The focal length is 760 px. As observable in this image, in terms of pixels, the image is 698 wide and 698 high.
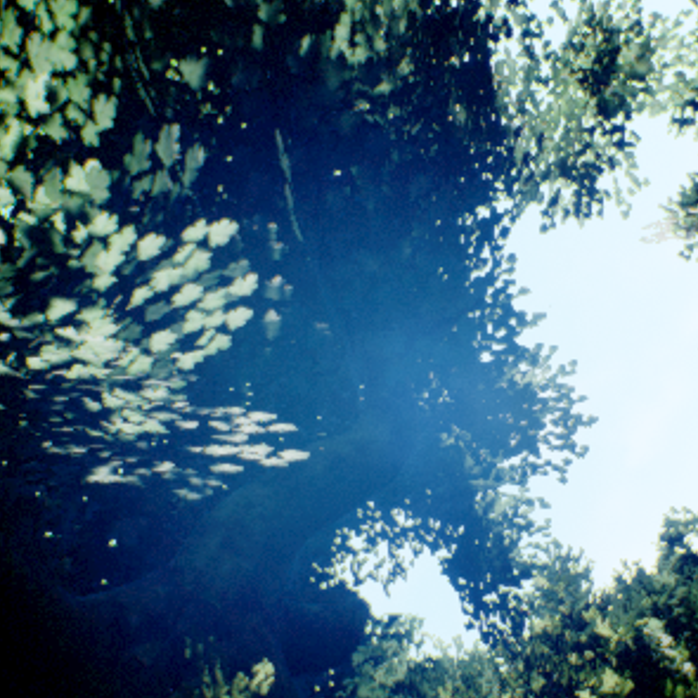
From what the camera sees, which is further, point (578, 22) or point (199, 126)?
point (199, 126)

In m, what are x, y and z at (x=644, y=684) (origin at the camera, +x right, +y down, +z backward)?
(16.72, 19.06, -39.45)

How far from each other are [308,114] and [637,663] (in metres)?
39.5

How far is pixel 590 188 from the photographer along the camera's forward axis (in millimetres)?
22709

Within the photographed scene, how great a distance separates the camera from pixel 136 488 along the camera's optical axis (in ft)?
43.9

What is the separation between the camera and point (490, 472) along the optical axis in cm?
2448

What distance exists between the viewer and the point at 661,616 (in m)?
48.6

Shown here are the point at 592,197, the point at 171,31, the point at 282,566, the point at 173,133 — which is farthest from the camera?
the point at 592,197

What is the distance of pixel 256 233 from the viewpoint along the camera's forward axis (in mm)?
14620

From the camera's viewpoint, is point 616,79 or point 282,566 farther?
point 616,79

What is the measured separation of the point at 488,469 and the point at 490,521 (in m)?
3.54

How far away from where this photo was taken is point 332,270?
1723 centimetres

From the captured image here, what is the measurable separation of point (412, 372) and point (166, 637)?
7.63 meters

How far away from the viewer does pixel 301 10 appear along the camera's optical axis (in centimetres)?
2123

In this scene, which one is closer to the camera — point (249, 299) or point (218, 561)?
point (218, 561)

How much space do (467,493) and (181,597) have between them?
15.7 metres

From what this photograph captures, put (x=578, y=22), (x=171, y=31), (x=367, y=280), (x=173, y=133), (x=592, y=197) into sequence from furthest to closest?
(x=592, y=197) → (x=578, y=22) → (x=171, y=31) → (x=367, y=280) → (x=173, y=133)

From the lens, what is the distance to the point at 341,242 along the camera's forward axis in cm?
2087

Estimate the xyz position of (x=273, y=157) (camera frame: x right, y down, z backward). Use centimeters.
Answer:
(-155, -431, -1821)

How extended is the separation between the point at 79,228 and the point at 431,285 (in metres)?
9.11

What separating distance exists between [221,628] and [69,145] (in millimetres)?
8380

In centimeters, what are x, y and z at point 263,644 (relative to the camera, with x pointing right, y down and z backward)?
(-143, 529, -1365)

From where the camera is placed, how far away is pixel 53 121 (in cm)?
934
